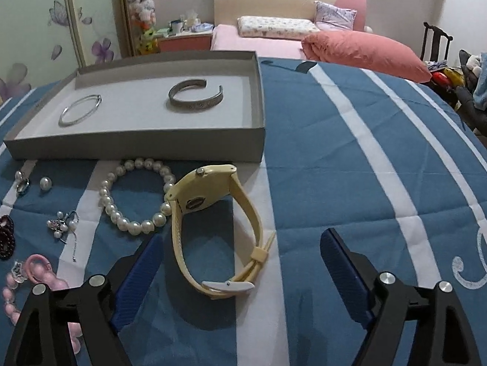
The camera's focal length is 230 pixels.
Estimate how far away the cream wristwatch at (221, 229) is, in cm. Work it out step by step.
Real span ~ 5.3 cm
Endpoints: (175, 257), (256, 209)
Apparent span = sqrt((256 - 175)**2 + (257 - 209)**2) = 94 px
Depth = focal length * real span / apparent span = 230 * 5.3 / 94 = 13.0 cm
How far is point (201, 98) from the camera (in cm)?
26.1
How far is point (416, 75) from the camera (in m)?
0.90
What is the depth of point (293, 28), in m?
1.48
